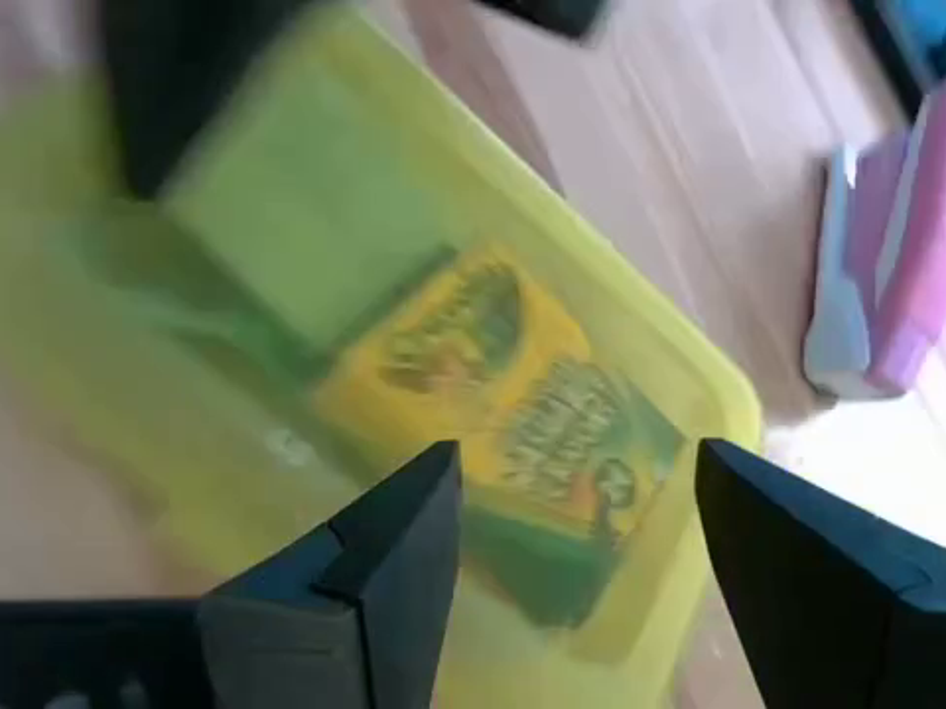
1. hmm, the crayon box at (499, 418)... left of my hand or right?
Easy: left.
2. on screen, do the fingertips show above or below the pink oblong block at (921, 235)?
The fingertips appear below the pink oblong block at (921, 235) in the picture.
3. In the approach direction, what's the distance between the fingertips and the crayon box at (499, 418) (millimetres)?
Close to 110 millimetres.
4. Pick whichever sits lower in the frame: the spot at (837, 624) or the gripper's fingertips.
The spot at (837, 624) is lower in the frame.
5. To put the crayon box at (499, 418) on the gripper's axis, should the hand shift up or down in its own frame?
You'd move down.
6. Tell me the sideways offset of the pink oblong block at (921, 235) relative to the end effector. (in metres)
Just about 0.176 metres right.
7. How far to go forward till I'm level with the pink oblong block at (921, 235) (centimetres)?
20.6 centimetres in the pointing direction.
